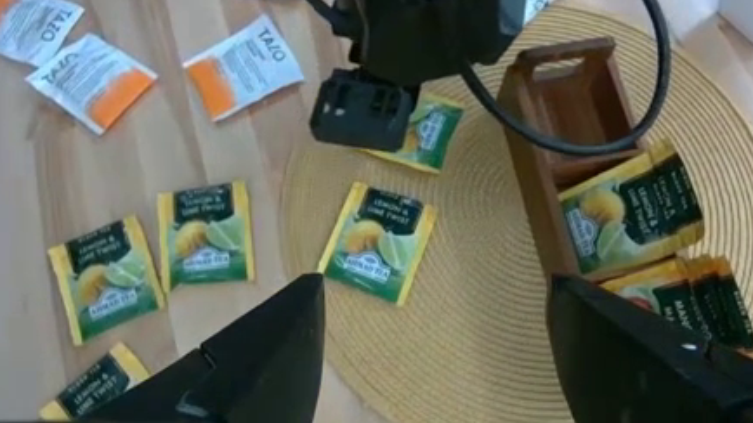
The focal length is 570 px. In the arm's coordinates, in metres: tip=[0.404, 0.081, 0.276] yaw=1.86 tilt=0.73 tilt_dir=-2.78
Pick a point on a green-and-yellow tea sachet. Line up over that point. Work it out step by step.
Green-and-yellow tea sachet: pixel (384, 226)
Going straight down, the gripper lands at: (437, 387)
Gap right in the picture ≈ -0.036 m
Gap up in the picture ≈ 0.111 m
Picture right, in the arm's axes = (cos(yaw), sin(yaw)) = (cos(1.86), sin(1.86)) = (-0.285, 0.958)
Picture up, in the arm's axes = (-sin(yaw), cos(yaw)) = (-0.958, -0.285)
Move = gap right · picture right + gap up · picture up = -0.036 · (-0.285, 0.958) + 0.111 · (-0.958, -0.285) = (-0.096, -0.066) m
New position = tip + move = (0.404, 0.081) + (-0.096, -0.066) = (0.308, 0.015) m
Length of the move = √((-0.096)² + (-0.066)²) = 0.116 m
Lined up already (within 0.02 m)? 0.116 ≥ 0.02, so no
